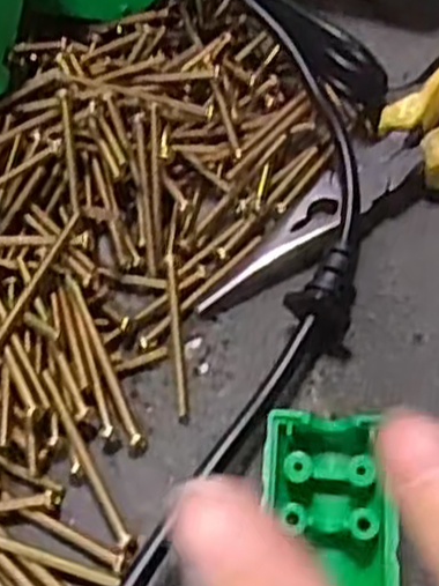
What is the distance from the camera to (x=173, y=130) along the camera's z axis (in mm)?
317

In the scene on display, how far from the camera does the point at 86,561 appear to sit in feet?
0.843

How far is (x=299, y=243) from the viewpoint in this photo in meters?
0.296

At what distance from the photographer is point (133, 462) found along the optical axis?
0.889 ft

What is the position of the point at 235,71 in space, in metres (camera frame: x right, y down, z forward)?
(0.006, -0.085, 0.333)

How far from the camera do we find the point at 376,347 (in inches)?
11.08

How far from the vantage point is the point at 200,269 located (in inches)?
11.78

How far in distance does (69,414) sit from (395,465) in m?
0.139

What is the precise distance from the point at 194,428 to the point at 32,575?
0.060 meters

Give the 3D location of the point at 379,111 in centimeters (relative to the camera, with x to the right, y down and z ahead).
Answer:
(6.0, -6.8, 32.5)

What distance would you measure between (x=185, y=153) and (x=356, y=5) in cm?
12.3

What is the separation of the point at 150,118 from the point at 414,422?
177 mm

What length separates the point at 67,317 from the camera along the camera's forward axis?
0.926ft

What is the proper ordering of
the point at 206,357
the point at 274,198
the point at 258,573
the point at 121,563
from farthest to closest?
the point at 274,198 > the point at 206,357 > the point at 121,563 > the point at 258,573

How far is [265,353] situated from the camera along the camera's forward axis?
28.3 cm

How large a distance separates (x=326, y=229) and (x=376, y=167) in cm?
3.2

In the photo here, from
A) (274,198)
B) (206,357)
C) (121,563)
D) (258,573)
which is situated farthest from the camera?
(274,198)

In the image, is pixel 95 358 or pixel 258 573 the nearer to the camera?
pixel 258 573

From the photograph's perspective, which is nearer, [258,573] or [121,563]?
[258,573]

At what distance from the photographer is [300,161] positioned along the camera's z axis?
0.320 metres

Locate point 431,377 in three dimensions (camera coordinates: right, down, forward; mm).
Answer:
(66, 26, 277)

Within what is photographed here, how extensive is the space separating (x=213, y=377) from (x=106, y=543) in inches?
2.24

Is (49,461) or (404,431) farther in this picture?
(49,461)
